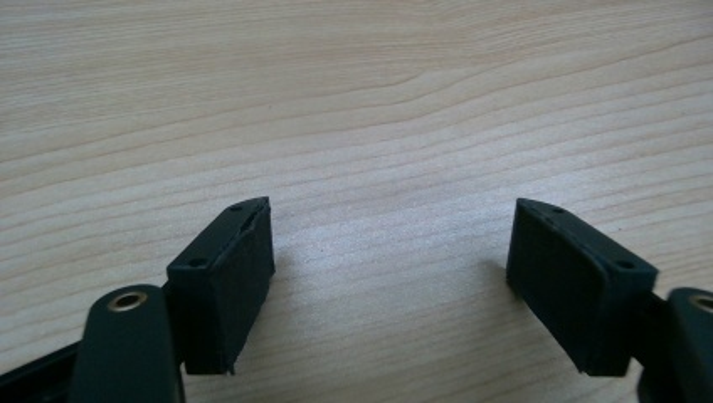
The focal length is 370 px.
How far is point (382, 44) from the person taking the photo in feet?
0.512

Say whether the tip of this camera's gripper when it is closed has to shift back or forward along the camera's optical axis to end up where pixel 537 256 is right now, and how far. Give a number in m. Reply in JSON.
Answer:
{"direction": "back", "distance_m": 0.033}

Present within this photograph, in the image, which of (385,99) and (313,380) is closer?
(313,380)

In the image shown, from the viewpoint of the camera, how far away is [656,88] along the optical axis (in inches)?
5.67

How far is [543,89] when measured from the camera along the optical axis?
0.144 m

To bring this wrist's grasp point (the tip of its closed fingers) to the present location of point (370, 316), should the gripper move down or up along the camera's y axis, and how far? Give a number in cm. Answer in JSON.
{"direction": "down", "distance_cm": 2.4}

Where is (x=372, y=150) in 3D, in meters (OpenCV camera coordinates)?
(0.006, -0.018, 0.129)

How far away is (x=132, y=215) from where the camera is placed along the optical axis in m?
0.117

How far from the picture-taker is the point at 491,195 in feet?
0.392

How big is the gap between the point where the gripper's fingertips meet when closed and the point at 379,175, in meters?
0.019

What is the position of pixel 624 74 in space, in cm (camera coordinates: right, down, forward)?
(11.0, -5.2, 14.8)

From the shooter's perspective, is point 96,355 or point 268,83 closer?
point 96,355

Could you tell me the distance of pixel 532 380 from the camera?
0.302 ft

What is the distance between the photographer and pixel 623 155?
12.8cm

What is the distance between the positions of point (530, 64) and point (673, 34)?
7.0cm

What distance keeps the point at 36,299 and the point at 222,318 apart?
0.257ft

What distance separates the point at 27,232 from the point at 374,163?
4.43 inches

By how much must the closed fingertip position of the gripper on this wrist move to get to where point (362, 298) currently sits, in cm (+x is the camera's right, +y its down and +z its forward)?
(-0.8, 2.0, -1.0)

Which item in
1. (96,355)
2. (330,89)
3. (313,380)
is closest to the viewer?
(96,355)

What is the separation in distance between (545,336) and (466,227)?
1.45 inches

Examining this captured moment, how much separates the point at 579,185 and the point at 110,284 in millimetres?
150

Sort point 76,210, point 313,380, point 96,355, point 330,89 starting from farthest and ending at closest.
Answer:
1. point 330,89
2. point 76,210
3. point 313,380
4. point 96,355

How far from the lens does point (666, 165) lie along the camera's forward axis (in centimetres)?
12.5

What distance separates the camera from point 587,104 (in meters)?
0.140

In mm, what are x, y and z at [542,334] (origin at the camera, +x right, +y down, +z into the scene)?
(50, 36, 99)
